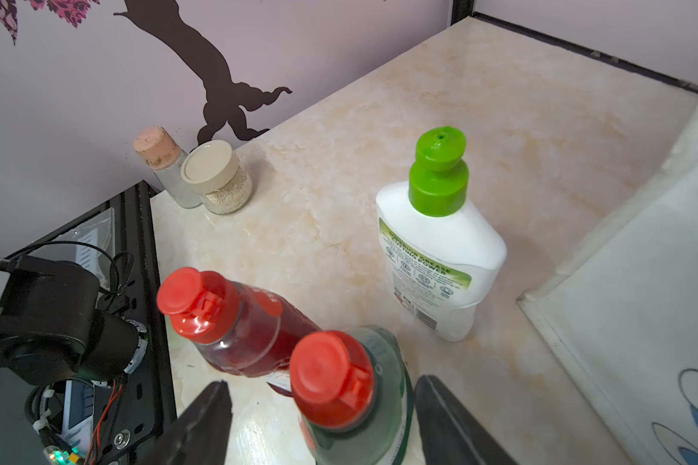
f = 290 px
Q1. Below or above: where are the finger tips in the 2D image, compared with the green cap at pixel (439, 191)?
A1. In the 2D image, the finger tips are below the green cap at pixel (439, 191).

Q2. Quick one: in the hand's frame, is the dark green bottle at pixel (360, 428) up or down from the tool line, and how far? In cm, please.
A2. It's 2.5 centimetres down.

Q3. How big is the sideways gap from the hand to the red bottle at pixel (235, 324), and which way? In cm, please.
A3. 4.3 centimetres left, more or less.

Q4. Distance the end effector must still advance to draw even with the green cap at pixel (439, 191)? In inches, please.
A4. About 3.1 inches, forward only.

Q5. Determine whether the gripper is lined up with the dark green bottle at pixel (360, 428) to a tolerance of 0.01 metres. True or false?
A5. false

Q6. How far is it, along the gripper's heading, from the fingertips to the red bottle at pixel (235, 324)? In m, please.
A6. 0.041 metres from the fingertips.

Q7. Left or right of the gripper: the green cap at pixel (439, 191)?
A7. Right for the green cap at pixel (439, 191).

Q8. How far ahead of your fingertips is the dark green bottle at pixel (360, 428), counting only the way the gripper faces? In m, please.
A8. Roughly 0.005 metres ahead of the tips.

